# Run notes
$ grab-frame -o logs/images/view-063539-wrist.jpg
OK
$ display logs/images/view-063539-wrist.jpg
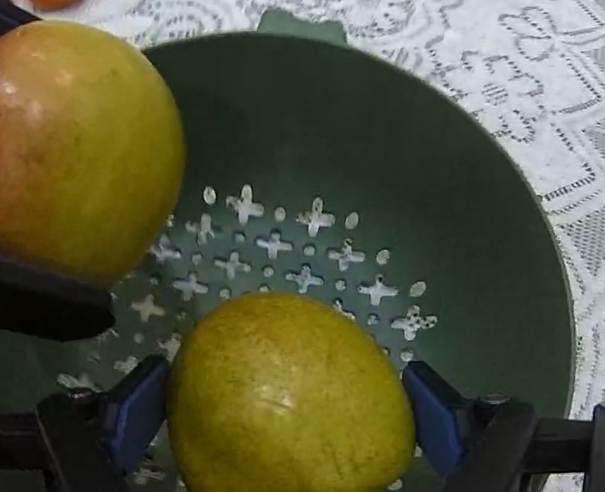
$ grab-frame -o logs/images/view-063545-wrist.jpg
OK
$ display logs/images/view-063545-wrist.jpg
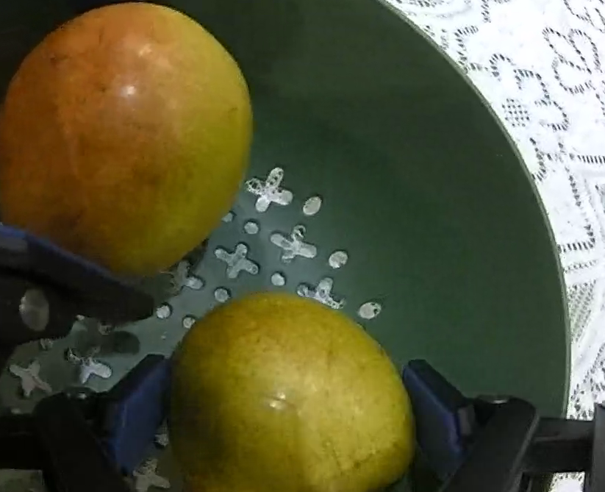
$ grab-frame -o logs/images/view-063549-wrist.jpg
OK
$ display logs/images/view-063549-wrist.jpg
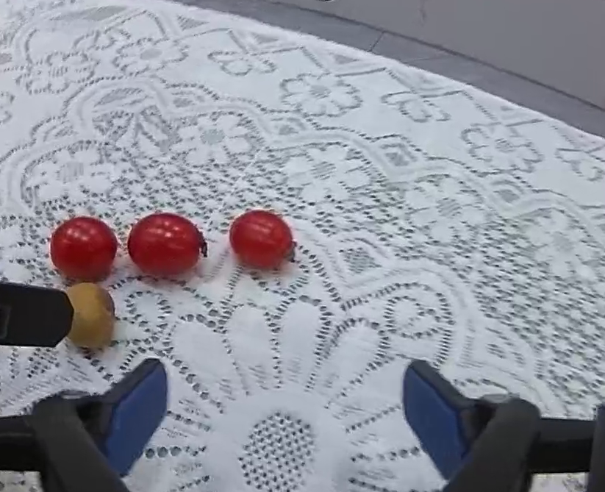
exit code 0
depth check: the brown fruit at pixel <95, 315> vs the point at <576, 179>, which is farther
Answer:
The point at <576, 179>
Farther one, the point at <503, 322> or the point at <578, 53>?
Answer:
The point at <578, 53>
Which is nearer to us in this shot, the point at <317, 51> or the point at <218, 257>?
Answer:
The point at <218, 257>
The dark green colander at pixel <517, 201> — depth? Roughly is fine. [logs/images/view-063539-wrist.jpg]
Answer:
172 millimetres
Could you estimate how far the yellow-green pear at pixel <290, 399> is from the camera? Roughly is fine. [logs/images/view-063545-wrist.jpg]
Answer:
111 millimetres
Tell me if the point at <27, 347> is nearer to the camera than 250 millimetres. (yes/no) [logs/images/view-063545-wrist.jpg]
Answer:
Yes
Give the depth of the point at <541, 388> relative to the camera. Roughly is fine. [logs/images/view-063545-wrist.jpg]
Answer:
123 millimetres
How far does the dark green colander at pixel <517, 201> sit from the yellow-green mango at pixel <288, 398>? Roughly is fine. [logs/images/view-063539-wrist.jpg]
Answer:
106 millimetres
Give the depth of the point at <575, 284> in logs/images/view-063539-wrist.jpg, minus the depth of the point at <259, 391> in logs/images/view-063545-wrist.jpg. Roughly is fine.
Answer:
132 millimetres
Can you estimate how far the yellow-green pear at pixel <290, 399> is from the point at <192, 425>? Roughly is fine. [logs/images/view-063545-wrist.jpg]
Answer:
23 millimetres
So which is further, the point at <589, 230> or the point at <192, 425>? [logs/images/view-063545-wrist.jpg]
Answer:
The point at <589, 230>
